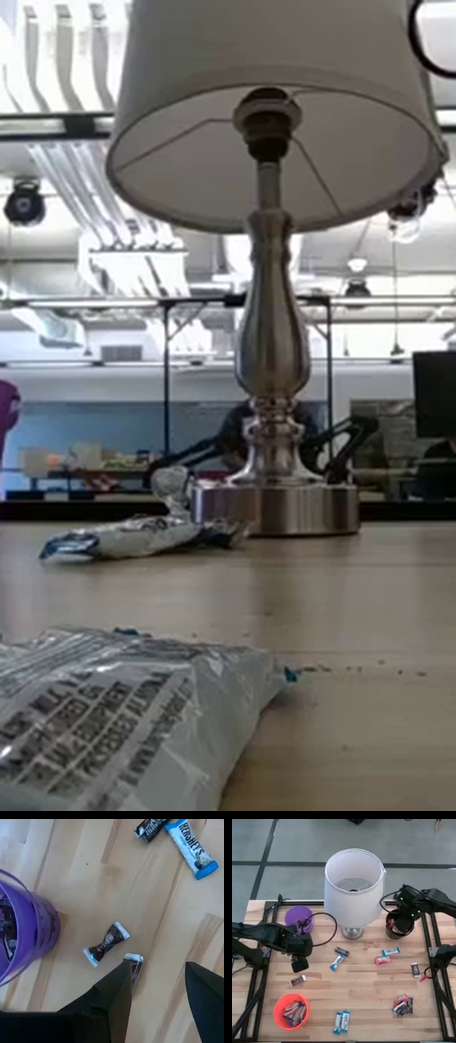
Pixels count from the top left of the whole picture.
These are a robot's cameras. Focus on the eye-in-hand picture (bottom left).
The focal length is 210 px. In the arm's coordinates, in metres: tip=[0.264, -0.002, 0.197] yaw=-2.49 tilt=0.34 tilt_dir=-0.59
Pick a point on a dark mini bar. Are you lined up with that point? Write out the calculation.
Dark mini bar: at (106, 943)
Going straight down, the gripper lands at: (162, 943)
Offset right in the image ≈ -0.084 m
Offset up in the image ≈ 0.002 m
Image right, in the arm's axes = (cos(yaw), sin(yaw)) = (cos(-2.49), sin(-2.49)) = (-0.795, -0.606)
Image up, in the arm's axes = (-sin(yaw), cos(yaw)) = (0.606, -0.795)
Move = offset right * image right + offset up * image up = -0.084 * (-0.795, -0.606) + 0.002 * (0.606, -0.795) = (0.068, 0.049) m
Goal = tip + move = (0.264, -0.002) + (0.068, 0.049) = (0.332, 0.047) m
Length of the move = sqrt(0.068^2 + 0.049^2) = 0.084 m
Lined up (within 0.02 m)? 0.084 >= 0.02, so no
